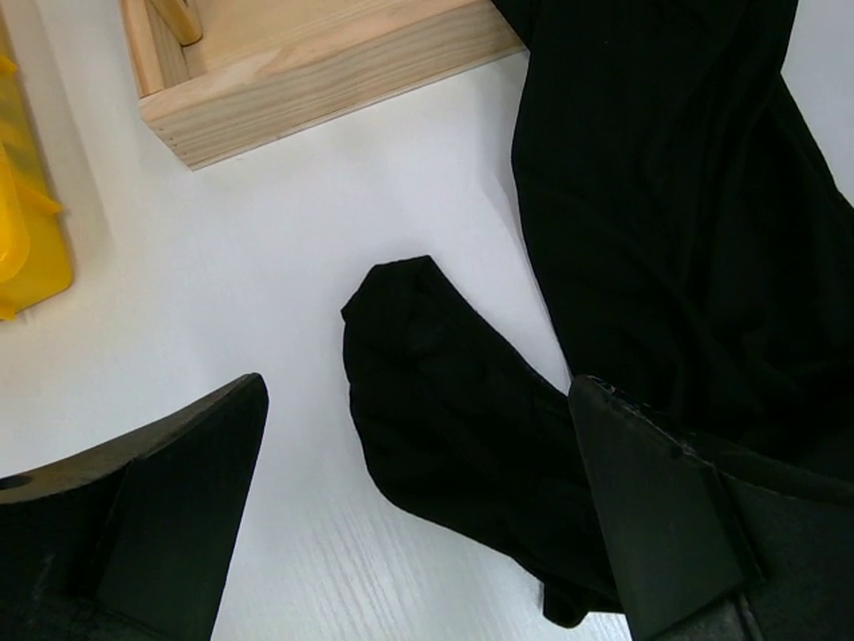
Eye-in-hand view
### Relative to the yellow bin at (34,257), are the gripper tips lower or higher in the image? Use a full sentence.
In the image, the gripper tips appear lower than the yellow bin at (34,257).

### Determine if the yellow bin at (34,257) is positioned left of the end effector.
Yes

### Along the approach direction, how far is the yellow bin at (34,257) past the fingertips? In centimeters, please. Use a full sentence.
Measured along the approach axis, the fingertips are short of the yellow bin at (34,257) by 13.4 cm.

